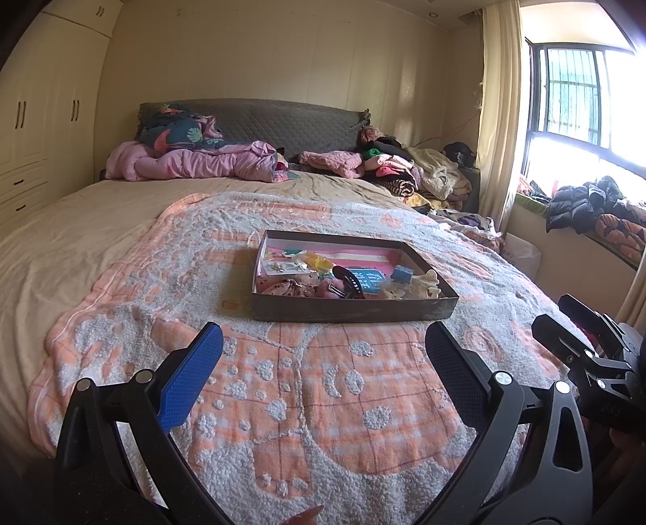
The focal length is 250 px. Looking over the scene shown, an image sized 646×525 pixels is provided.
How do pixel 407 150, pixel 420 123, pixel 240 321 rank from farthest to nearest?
pixel 420 123, pixel 407 150, pixel 240 321

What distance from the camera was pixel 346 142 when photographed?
2040 millimetres

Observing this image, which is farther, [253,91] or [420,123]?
[420,123]

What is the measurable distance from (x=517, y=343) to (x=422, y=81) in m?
2.823

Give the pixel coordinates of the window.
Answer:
(586, 101)

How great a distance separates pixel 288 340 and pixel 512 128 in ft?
6.752

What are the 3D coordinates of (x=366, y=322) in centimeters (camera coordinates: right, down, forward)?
(5.8, 8.7, 31.8)

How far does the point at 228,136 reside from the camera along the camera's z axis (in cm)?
183.3

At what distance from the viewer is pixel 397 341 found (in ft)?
0.945

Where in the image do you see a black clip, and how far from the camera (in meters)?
(350,279), 0.364 meters

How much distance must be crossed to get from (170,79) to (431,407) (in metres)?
2.792

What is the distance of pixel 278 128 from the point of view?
6.258ft

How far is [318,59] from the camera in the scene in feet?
6.012

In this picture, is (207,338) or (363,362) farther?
(363,362)

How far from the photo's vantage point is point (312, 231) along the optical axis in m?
0.621

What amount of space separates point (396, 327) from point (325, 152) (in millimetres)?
1982

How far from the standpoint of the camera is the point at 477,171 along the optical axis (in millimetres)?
1707

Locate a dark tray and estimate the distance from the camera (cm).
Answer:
(351,310), 30.7 cm

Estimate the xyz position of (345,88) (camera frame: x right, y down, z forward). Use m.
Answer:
(0.229, -1.642, 2.020)

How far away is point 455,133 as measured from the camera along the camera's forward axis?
2.014 m
